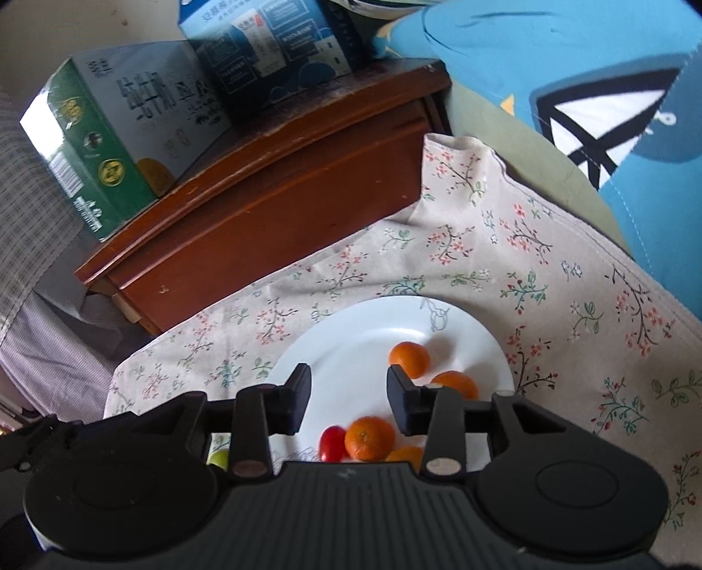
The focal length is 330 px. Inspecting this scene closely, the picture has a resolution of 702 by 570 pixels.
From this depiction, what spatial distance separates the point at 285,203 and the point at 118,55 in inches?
11.41

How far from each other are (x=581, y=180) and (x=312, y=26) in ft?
1.39

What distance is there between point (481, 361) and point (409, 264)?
5.48 inches

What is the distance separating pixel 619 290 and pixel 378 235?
25.9 cm

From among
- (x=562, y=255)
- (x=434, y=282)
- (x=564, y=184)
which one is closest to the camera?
(x=564, y=184)

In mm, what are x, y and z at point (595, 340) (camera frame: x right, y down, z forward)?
(167, 37, 178)

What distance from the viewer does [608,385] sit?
6.25 inches

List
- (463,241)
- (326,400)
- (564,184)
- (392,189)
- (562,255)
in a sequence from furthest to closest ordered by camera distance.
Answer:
(392,189) > (463,241) > (326,400) > (562,255) > (564,184)

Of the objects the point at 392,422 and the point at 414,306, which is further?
the point at 414,306

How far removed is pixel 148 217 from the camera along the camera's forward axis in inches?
11.65

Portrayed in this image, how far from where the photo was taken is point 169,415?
0.07 m

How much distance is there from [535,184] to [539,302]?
9.2cm

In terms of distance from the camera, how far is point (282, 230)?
0.36m

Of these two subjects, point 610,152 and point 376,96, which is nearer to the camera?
point 610,152

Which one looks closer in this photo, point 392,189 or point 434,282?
point 434,282

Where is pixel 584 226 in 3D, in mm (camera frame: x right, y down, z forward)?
(139, -36, 159)

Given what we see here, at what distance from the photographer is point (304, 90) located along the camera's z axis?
44.8cm

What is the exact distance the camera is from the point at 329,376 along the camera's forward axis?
0.888 feet

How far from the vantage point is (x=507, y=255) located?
27.5cm

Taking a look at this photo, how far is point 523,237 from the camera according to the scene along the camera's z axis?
0.24 m

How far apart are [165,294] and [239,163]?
0.21m

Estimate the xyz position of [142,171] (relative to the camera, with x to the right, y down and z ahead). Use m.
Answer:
(-0.210, -0.117, 0.271)

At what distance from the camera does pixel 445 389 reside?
9.4 centimetres
